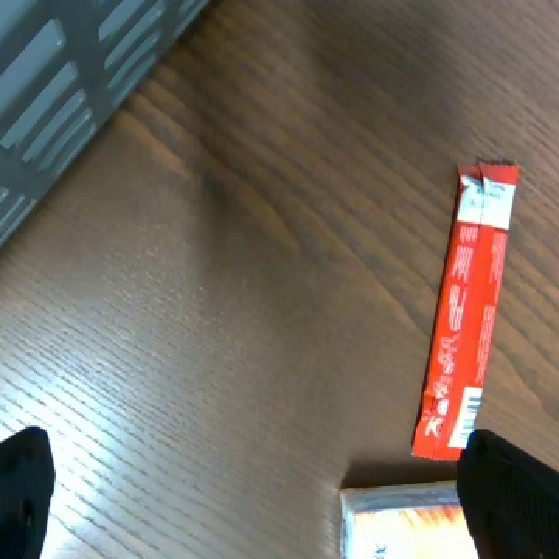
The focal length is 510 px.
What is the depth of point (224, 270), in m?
0.250
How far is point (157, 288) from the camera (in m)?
0.246
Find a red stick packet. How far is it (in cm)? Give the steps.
Position in the image: (488, 179)
Edges: (441, 458), (490, 163)
Span in the image = √((490 - 441)² + (458 - 163)²) = 299 px
Real span ≈ 15.7 cm
Depth = focal length × real span / span in the image = 510 × 15.7 / 299 = 26.8 cm
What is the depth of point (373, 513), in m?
0.233
